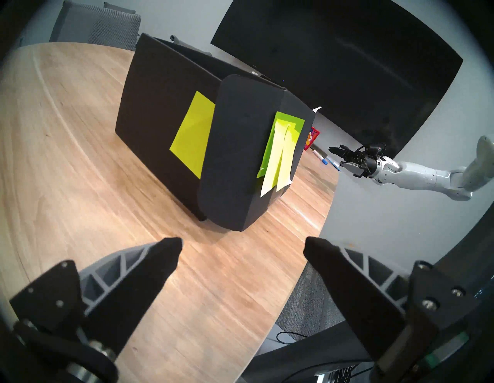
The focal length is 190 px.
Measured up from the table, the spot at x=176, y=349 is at zero centimetres.
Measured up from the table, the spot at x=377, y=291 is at fifteen centimetres.
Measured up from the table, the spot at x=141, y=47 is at fourteen centimetres.
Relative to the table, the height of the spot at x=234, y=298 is zero centimetres.
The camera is eighteen centimetres above the table.
